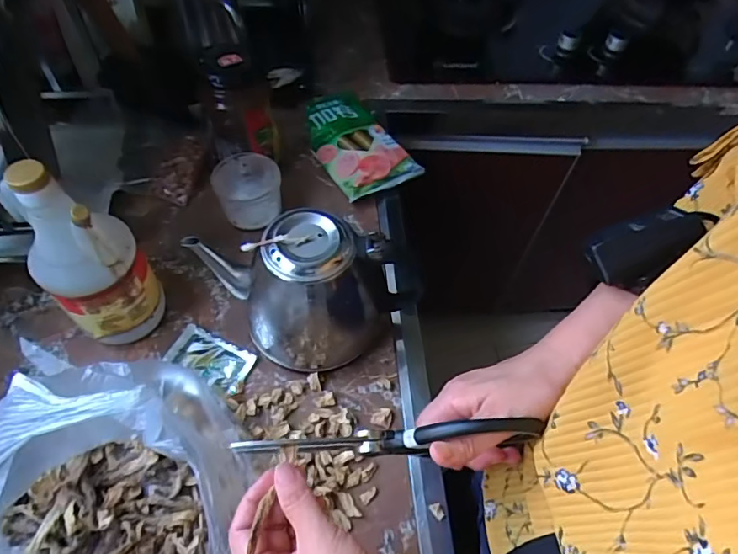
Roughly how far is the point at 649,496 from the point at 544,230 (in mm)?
848

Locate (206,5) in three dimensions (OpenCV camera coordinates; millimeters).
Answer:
(-223, -373, 681)

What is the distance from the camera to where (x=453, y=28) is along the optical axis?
0.927m

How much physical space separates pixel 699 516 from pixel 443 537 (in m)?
0.283

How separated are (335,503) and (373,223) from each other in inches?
13.61

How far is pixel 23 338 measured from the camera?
0.536 metres

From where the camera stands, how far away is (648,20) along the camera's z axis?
89.6 cm

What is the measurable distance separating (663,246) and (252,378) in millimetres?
394

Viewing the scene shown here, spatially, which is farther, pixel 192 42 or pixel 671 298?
pixel 192 42

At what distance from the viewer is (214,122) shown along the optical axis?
23.07 inches

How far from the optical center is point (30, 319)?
1.800 feet

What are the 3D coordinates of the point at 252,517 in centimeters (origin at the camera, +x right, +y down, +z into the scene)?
(-7.2, 14.8, 30.4)

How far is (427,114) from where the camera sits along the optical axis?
0.794m

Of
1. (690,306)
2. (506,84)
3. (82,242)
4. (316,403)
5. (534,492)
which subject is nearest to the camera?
(690,306)

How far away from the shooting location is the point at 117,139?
0.667 m

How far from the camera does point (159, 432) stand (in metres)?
0.350

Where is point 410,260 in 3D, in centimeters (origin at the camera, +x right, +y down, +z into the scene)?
(4.0, -1.6, 47.5)

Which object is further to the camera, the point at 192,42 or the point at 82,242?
the point at 192,42

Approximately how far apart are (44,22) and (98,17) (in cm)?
7.3

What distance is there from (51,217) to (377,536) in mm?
383

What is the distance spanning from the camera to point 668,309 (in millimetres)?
238

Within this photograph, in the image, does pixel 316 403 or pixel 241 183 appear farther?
pixel 241 183

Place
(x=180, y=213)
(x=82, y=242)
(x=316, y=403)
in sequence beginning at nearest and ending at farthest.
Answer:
1. (x=82, y=242)
2. (x=316, y=403)
3. (x=180, y=213)
